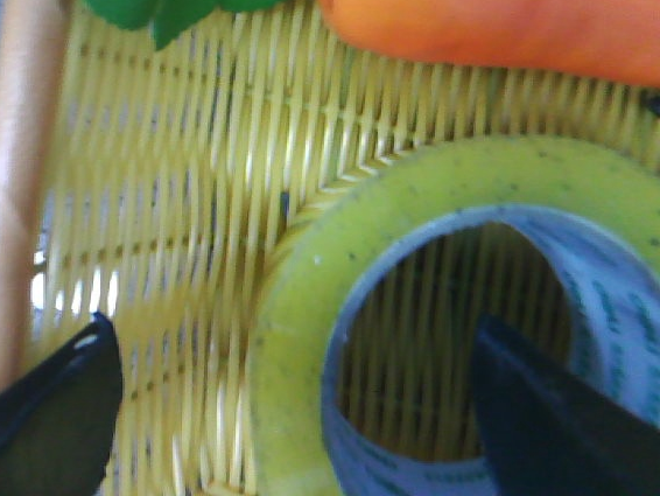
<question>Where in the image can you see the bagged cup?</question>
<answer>Bagged cup not found</answer>
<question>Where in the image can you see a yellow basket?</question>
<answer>(14, 168)</answer>
